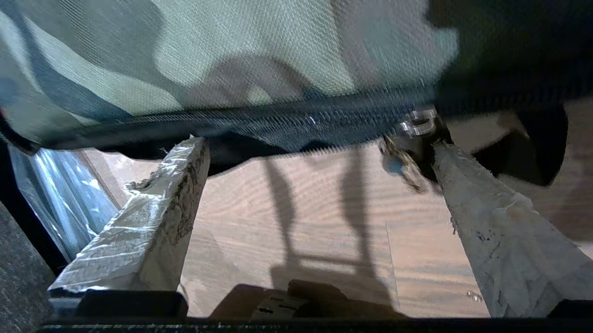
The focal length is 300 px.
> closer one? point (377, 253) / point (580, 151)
point (580, 151)
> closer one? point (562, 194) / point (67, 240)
point (562, 194)
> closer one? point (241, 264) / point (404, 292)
point (404, 292)
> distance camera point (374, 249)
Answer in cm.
31.4cm
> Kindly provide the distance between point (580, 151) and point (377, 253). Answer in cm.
18.7cm
